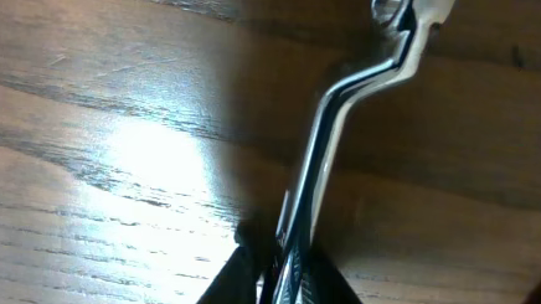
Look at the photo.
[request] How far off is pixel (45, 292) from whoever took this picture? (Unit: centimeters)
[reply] Approximately 11.0 centimetres.
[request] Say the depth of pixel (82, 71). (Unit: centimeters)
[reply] 8.4 centimetres from the camera.
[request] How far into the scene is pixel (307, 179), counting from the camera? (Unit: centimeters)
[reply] The depth is 8.7 centimetres.
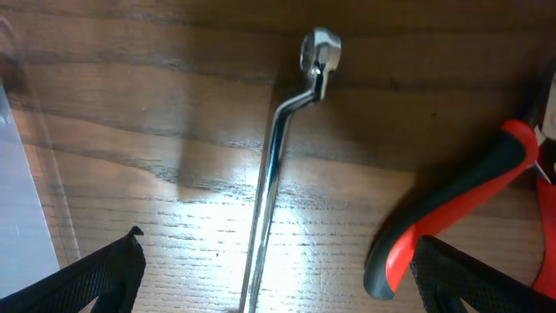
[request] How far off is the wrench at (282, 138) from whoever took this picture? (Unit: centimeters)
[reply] Approximately 10.5 centimetres.
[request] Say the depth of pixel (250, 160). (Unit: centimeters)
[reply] 10.9 centimetres from the camera.
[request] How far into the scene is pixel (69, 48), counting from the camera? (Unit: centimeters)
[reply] The depth is 10.0 centimetres.
